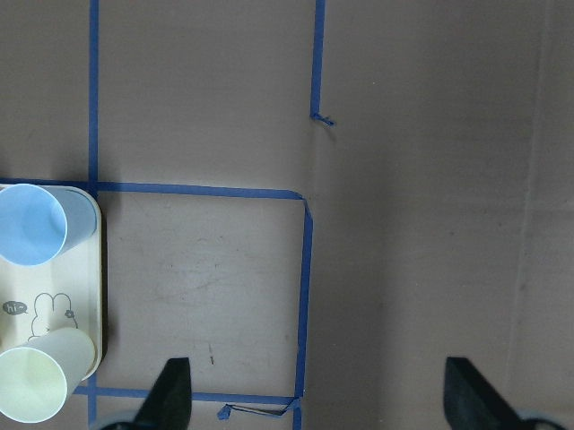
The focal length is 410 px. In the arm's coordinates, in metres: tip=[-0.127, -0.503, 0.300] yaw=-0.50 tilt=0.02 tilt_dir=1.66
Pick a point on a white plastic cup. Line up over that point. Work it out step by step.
White plastic cup: pixel (42, 371)
Spot straight below the gripper: (303, 243)
Offset right in the picture ~ -0.289 m
Offset up in the picture ~ -0.136 m
Picture right, in the arm's axes = (cos(yaw), sin(yaw)) = (cos(-0.50), sin(-0.50)) = (0.878, -0.479)
Picture up, in the arm's axes = (-sin(yaw), cos(yaw)) = (0.479, 0.878)
Move = offset right * picture right + offset up * picture up = -0.289 * (0.878, -0.479) + (-0.136) * (0.479, 0.878) = (-0.319, 0.019) m
Target = tip + move = (-0.127, -0.503) + (-0.319, 0.019) = (-0.446, -0.484) m
Length of the move = sqrt((-0.319)**2 + 0.019**2) = 0.320 m
Lined up before moving (within 0.02 m)? 0.320 >= 0.02, so no
